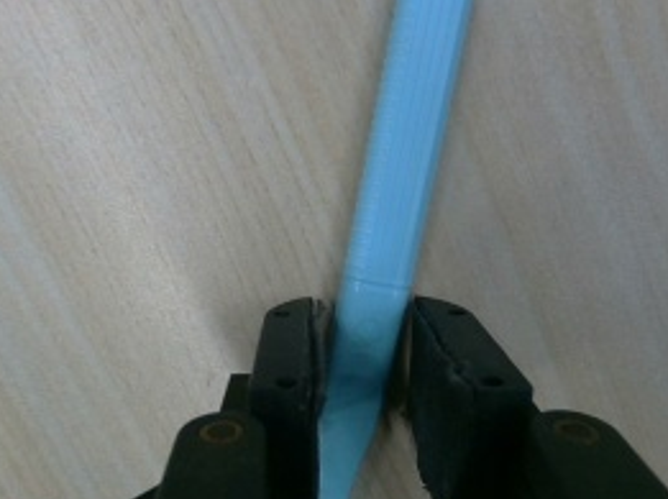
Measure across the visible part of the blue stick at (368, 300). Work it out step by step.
Physical size ≈ 1.1 cm
Edges: (339, 295), (404, 308)
Size in the image = sqrt((404 - 339)^2 + (308 - 295)^2) = 66 px
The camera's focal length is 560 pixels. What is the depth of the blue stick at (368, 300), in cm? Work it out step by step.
Distance from the camera = focal length * physical size / size in the image = 560 * 1.1 / 66 = 9.3 cm
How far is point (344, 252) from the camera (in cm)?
10.5
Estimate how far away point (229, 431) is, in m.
0.068
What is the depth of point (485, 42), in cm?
9.8
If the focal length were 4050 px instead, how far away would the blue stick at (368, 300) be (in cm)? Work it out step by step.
Distance from the camera = focal length * physical size / size in the image = 4050 * 1.1 / 66 = 67.5 cm
